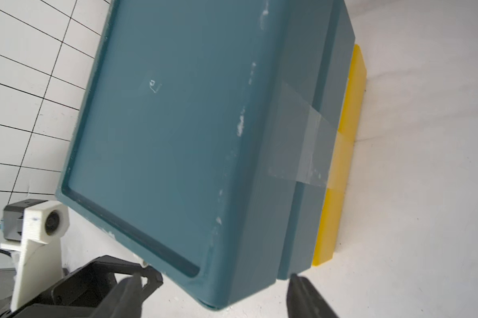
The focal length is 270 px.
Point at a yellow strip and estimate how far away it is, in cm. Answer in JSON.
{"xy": [357, 78], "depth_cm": 28.7}
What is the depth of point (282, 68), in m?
0.15
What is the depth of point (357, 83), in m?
0.29
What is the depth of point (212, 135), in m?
0.15
